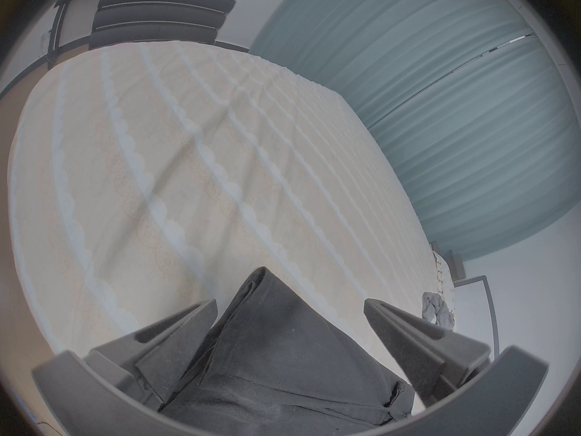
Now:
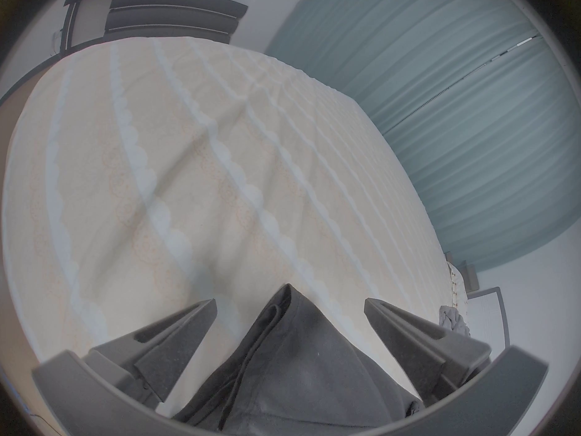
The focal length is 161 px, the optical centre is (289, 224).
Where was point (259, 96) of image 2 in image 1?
[241, 99]
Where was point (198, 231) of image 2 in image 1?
[189, 221]
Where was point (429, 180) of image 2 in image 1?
[414, 172]
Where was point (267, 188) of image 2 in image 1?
[246, 184]
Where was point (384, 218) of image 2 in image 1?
[360, 209]
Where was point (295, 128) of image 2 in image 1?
[274, 128]
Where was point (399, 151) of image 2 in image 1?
[384, 144]
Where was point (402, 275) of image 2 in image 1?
[379, 260]
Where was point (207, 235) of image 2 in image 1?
[196, 224]
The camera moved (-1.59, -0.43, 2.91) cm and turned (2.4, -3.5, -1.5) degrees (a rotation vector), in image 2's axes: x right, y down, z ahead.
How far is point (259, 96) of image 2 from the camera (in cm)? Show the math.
In image 1: (241, 99)
Lens distortion: too large to triangulate
Estimated depth ~ 21.3 cm
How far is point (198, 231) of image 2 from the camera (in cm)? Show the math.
In image 1: (189, 221)
Lens distortion: too large to triangulate
Estimated depth ~ 10.4 cm
